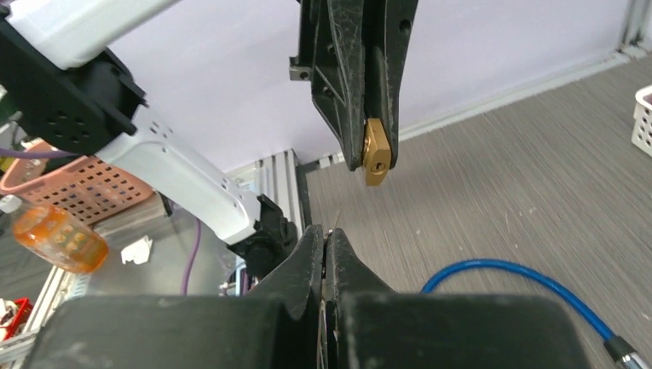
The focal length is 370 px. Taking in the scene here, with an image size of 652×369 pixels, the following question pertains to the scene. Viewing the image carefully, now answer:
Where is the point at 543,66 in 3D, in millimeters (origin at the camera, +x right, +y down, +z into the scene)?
(454, -247, 760)

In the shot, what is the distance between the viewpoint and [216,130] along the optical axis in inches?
30.25

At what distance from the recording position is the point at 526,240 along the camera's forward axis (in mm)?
501

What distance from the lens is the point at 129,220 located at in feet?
2.77

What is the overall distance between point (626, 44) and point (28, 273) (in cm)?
292.7

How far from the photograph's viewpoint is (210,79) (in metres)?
0.69

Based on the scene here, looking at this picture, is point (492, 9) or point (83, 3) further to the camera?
point (492, 9)

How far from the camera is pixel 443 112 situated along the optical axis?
802mm

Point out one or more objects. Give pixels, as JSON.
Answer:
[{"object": "thin silver key", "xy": [336, 221]}]

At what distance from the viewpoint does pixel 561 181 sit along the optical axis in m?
0.54

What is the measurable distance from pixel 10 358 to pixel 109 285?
0.634 feet

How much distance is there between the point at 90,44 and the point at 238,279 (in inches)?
16.79

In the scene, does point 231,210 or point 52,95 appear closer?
point 52,95

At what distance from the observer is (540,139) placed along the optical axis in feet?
2.00

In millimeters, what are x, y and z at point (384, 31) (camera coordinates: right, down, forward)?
(33, -86, 207)

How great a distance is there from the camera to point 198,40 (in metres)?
0.64

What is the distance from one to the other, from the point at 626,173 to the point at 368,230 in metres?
0.38

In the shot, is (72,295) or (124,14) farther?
(72,295)
